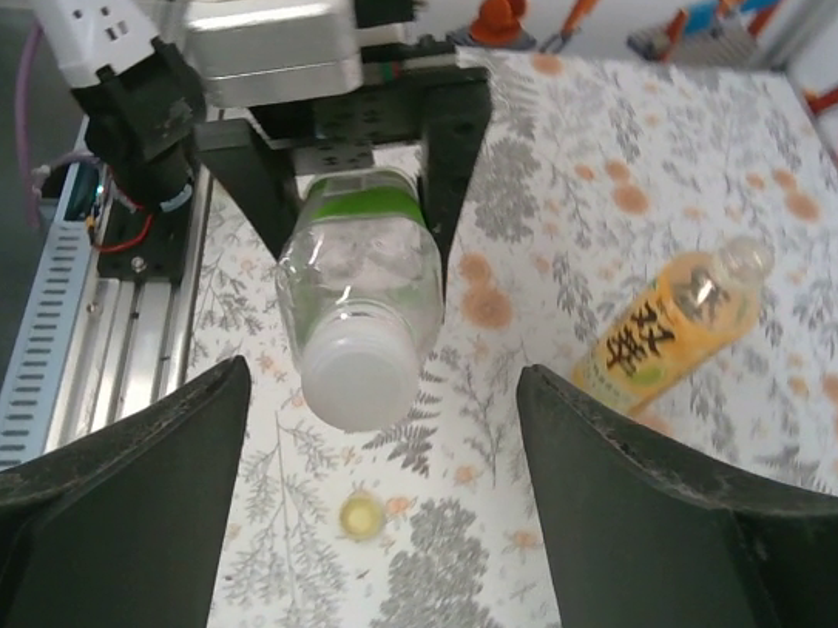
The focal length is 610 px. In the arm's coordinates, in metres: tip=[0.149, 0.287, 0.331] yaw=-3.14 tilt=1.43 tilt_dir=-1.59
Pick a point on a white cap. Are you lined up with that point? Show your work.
White cap: pixel (360, 363)
Spot straight below the gripper: (372, 407)
Error right in the image ≈ -0.004 m
Error up in the image ≈ 0.009 m
Image right, in the arm's axes = (cos(yaw), sin(yaw)) = (cos(-3.14), sin(-3.14)) = (-1.000, -0.002)
Image up, in the arm's axes = (-sin(yaw), cos(yaw)) = (0.002, -1.000)
Move = error right × image right + error up × image up = -0.004 × (-1.000, -0.002) + 0.009 × (0.002, -1.000) = (0.004, -0.009) m
New position = tip + move = (0.149, 0.287) + (0.004, -0.009) = (0.153, 0.278) m
Length of the move = √(0.004² + (-0.009)²) = 0.010 m
Lined up (within 0.02 m)? 0.010 < 0.02, so yes
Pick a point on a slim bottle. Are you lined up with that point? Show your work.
Slim bottle: pixel (699, 304)
Spot straight below the gripper: (372, 407)
Error right in the image ≈ 0.206 m
Error up in the image ≈ 0.126 m
Image right, in the arm's axes = (cos(yaw), sin(yaw)) = (cos(-3.14), sin(-3.14)) = (-1.000, -0.002)
Image up, in the arm's axes = (-sin(yaw), cos(yaw)) = (0.002, -1.000)
Move = error right × image right + error up × image up = 0.206 × (-1.000, -0.002) + 0.126 × (0.002, -1.000) = (-0.206, -0.126) m
New position = tip + move = (0.149, 0.287) + (-0.206, -0.126) = (-0.057, 0.161) m
Length of the move = √((-0.206)² + (-0.126)²) = 0.241 m
Lined up (within 0.02 m)? 0.241 ≥ 0.02, so no
